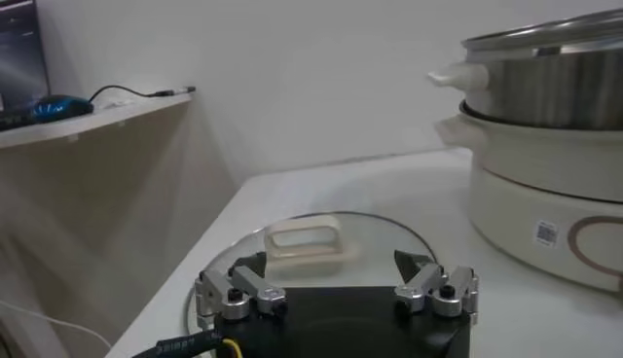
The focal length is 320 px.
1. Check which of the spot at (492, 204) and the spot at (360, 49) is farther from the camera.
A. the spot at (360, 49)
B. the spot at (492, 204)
A.
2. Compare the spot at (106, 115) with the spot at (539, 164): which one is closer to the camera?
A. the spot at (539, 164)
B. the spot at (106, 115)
A.
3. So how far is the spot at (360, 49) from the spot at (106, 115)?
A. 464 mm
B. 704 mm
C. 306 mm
A.
